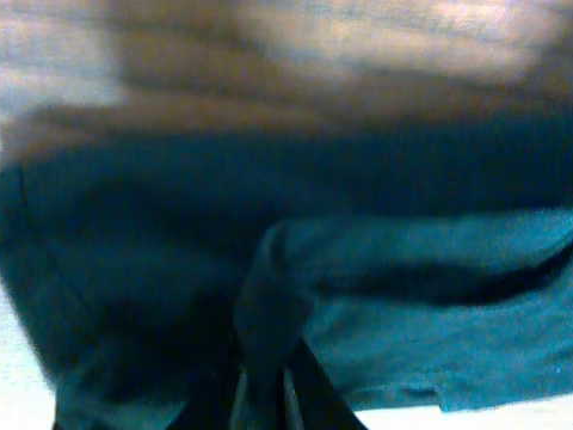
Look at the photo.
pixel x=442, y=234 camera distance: 153mm
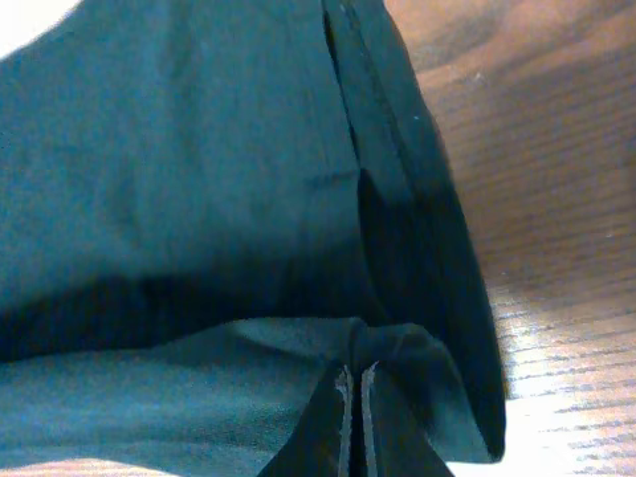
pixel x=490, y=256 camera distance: 139mm
